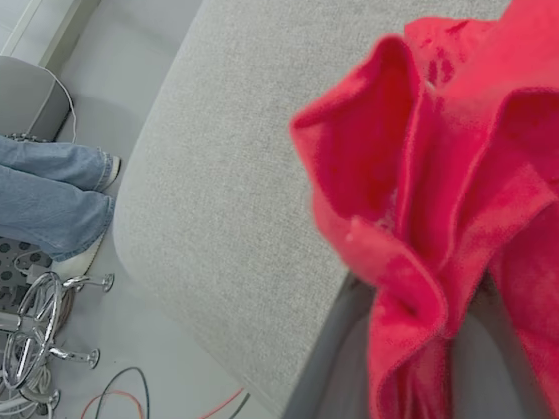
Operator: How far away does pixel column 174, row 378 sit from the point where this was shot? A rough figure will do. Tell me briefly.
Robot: The estimated depth of pixel column 174, row 378 from the camera is 95 cm.
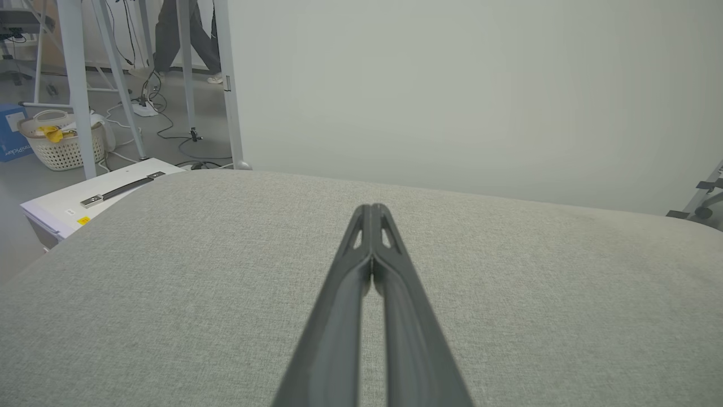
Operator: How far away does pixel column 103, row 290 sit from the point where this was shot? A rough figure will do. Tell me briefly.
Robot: The estimated depth of pixel column 103, row 290 from the camera is 22 cm.
